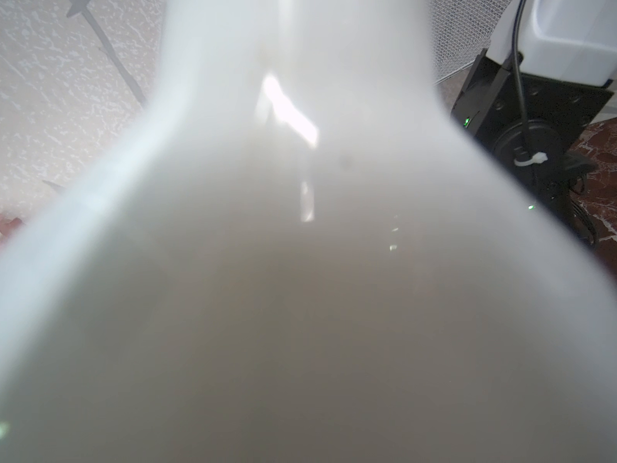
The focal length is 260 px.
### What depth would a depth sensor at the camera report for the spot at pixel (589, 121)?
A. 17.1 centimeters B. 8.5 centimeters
A

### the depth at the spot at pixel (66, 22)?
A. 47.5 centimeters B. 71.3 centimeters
A

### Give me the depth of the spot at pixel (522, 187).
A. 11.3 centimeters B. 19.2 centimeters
B

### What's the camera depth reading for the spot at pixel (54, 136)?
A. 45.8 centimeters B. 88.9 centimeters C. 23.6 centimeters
A

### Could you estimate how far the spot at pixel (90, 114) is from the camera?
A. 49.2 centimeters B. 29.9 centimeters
A

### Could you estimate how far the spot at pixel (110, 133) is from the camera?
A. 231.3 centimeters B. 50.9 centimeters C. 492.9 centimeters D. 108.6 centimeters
B

